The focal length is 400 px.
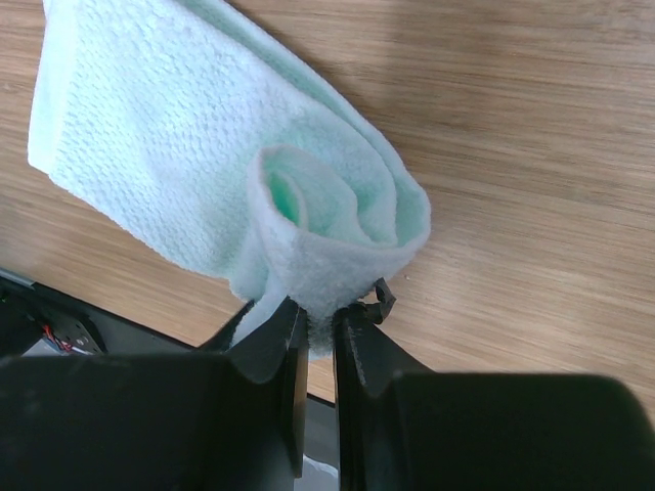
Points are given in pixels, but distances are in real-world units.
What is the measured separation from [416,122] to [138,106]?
0.111 m

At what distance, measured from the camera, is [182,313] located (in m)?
0.295

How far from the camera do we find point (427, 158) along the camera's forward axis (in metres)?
0.138

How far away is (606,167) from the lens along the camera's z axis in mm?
116

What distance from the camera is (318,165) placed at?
139 millimetres

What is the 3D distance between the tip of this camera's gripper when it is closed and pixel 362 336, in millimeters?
55

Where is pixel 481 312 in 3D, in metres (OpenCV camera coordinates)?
(0.066, 0.029, 0.174)

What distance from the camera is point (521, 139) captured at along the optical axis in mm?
121

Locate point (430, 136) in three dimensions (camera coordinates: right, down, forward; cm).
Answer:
(3.4, -3.6, 13.3)

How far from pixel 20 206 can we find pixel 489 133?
324 mm

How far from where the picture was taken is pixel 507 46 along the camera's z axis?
0.108 meters

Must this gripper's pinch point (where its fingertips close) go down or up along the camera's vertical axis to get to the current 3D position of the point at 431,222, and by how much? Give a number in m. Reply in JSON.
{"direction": "up", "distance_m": 0.027}

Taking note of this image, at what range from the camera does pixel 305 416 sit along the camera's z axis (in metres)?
0.316

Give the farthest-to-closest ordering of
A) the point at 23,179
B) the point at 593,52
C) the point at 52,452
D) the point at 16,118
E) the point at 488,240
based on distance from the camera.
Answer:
1. the point at 23,179
2. the point at 16,118
3. the point at 488,240
4. the point at 593,52
5. the point at 52,452

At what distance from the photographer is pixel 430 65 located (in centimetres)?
11.9

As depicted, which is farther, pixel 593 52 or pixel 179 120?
pixel 179 120

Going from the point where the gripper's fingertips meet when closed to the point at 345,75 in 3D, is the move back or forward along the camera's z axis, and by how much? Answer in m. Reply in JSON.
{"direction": "back", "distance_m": 0.018}

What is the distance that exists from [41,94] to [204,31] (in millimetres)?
92

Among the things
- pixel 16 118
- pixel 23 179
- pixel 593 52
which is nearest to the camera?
pixel 593 52

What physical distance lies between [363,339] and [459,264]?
0.083m

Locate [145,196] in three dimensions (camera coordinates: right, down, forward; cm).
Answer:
(-8.7, -2.3, 19.0)

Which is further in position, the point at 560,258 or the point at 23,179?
the point at 23,179

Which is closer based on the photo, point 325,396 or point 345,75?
point 345,75

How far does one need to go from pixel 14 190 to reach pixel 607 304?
1.170ft

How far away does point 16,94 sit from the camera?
0.209 meters

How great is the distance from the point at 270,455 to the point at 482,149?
109mm

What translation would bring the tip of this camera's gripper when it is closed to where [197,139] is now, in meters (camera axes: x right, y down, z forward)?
(-0.050, -0.060, 0.009)
